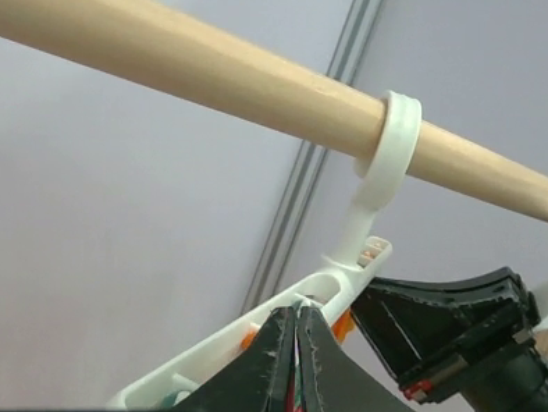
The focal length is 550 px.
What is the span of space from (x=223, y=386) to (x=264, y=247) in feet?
2.230

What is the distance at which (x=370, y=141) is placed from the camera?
0.866 ft

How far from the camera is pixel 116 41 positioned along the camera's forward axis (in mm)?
181

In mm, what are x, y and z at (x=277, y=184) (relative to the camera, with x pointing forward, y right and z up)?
(737, 5, 28)

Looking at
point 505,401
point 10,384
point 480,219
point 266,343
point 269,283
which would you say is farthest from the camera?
point 269,283

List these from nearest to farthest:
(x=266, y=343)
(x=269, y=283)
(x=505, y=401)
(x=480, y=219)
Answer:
1. (x=266, y=343)
2. (x=505, y=401)
3. (x=480, y=219)
4. (x=269, y=283)

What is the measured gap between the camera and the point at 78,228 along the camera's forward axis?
0.449m

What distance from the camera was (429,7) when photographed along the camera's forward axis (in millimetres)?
709

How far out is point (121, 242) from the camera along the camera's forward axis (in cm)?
50.2

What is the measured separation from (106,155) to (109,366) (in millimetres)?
231

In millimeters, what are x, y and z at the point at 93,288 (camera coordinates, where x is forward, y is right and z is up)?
(488, -162, -75)

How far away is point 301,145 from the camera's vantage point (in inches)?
29.68

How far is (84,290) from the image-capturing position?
1.569 feet

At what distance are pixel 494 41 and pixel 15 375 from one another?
626 millimetres

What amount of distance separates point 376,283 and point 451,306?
0.177 feet

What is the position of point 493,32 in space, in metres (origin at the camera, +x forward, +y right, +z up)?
(0.663, 0.264, 0.208)

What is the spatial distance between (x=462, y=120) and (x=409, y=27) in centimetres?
14.5

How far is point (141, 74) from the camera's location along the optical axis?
19.3 cm

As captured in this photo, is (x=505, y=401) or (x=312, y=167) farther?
(x=312, y=167)

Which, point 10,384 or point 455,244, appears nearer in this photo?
point 10,384

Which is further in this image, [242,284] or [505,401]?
[242,284]

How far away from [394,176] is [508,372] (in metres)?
0.153

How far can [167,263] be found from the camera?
1.893 ft
